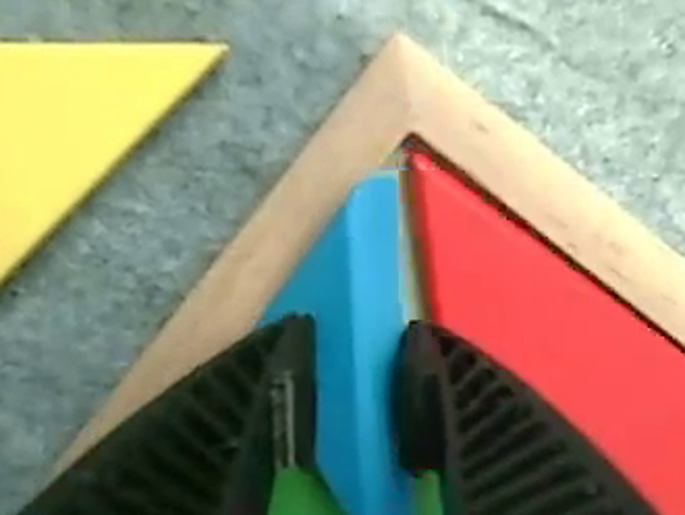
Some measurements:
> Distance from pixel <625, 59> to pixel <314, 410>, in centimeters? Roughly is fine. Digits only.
6
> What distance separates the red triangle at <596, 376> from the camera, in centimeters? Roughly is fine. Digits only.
13
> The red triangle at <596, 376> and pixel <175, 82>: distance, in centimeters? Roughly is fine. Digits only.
7
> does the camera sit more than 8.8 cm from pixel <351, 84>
Yes.
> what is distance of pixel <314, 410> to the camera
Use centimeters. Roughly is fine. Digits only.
12
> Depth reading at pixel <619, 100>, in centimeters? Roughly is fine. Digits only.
13
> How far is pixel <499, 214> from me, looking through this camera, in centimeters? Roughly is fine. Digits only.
13
